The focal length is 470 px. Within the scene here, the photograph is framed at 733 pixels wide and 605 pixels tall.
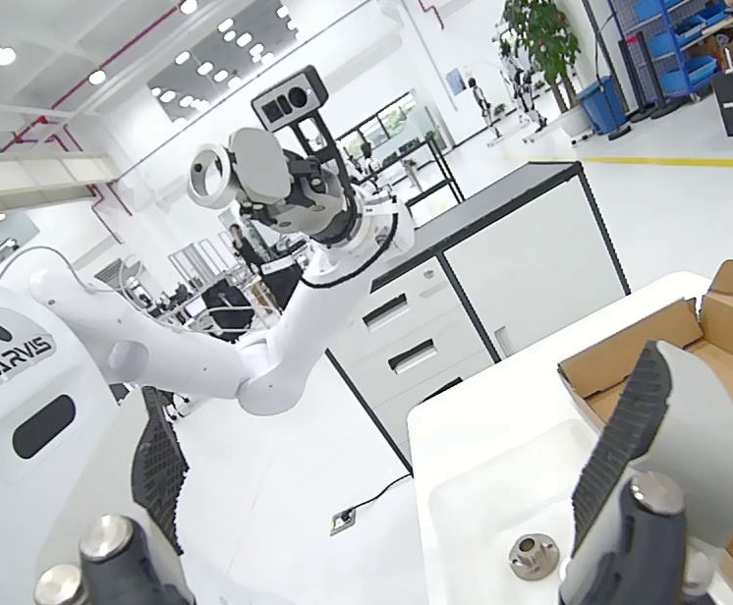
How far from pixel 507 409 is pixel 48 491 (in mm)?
621

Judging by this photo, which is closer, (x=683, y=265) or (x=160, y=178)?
(x=683, y=265)

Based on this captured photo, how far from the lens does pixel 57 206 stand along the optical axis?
6.405m

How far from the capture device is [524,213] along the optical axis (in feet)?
3.488

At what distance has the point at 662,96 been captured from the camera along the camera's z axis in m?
4.240

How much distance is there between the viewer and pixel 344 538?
1782mm

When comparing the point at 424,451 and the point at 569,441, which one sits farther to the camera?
the point at 424,451

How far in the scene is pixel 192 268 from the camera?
641.8cm

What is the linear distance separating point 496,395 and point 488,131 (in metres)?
6.049

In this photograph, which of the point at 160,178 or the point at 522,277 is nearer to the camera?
the point at 522,277

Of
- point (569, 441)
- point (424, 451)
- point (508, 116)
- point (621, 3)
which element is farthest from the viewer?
point (508, 116)

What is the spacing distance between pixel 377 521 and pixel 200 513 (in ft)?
5.006

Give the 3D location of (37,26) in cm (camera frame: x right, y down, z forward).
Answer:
(-337.8, -282.5, 530.8)

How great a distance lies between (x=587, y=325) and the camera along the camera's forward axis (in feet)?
2.794

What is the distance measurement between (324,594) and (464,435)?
1170 millimetres

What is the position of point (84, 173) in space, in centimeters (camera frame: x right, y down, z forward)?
(-372.2, -166.5, 671.0)

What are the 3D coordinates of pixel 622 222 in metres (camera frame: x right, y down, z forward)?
(1.650, -0.532, 3.032)

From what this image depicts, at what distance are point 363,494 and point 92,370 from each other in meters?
1.739

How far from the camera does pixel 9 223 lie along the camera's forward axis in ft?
20.737

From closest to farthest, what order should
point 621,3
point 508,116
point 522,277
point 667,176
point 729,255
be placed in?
1. point 522,277
2. point 729,255
3. point 667,176
4. point 621,3
5. point 508,116

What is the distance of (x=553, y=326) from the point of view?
1140 millimetres

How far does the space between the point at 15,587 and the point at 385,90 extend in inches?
266.89

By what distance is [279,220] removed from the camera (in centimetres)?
44.9
